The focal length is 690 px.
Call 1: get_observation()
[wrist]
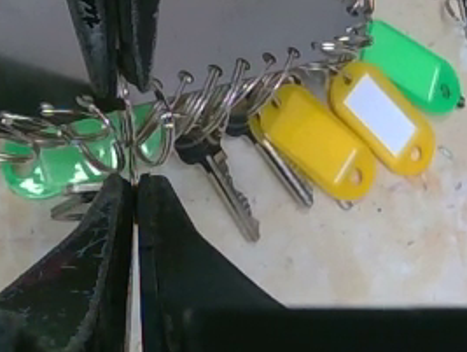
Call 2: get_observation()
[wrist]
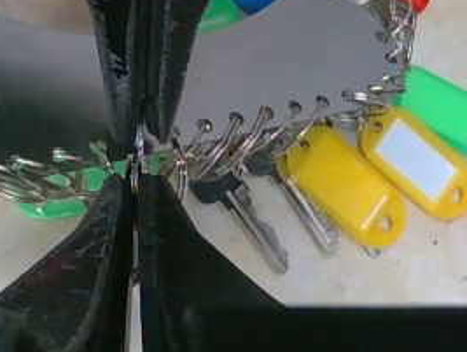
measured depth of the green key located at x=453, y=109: 247 millimeters
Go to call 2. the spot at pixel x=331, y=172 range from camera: 227 millimeters
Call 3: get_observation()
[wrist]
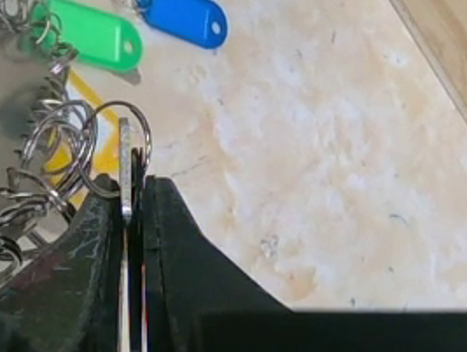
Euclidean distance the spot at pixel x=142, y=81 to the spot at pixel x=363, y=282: 159 millimeters
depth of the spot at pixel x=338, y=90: 355 millimeters
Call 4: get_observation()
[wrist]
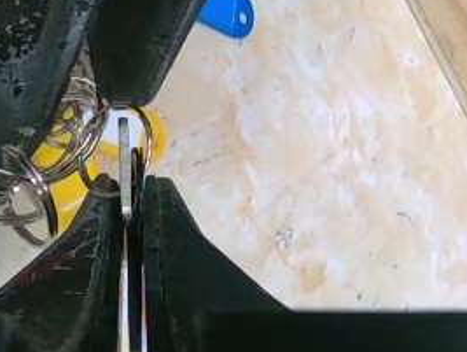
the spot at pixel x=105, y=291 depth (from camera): 92 millimeters
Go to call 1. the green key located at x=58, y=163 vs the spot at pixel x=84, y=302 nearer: The spot at pixel x=84, y=302
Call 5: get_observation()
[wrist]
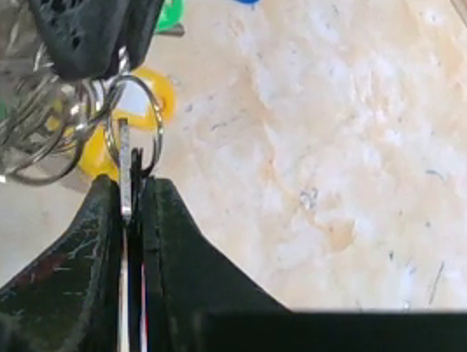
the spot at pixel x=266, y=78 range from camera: 304 millimeters
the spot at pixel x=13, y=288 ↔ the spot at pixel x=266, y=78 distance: 230 millimeters
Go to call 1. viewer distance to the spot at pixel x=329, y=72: 237 millimeters
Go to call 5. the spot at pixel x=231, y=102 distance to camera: 289 millimeters
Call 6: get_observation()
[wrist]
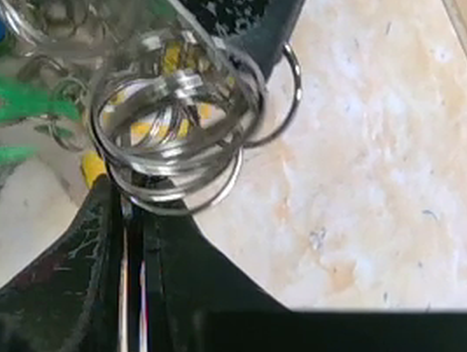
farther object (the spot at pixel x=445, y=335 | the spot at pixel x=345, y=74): The spot at pixel x=345, y=74
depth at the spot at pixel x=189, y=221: 115 millimeters
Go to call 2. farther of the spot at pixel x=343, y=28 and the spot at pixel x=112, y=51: The spot at pixel x=343, y=28
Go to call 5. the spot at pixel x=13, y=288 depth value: 85 millimeters
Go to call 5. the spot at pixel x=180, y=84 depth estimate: 272 millimeters
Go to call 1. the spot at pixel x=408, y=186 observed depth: 254 millimeters
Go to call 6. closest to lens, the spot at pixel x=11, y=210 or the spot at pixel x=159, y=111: The spot at pixel x=159, y=111
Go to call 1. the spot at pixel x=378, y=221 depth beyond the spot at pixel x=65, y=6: 86 millimeters
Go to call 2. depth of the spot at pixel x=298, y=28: 194 millimeters
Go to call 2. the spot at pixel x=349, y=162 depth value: 229 millimeters
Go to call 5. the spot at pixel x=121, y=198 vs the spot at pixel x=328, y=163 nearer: The spot at pixel x=121, y=198
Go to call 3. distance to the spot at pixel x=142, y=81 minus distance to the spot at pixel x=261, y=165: -43 millimeters
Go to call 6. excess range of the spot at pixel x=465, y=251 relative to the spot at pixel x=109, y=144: 293 millimeters
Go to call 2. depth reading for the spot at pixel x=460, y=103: 247 millimeters
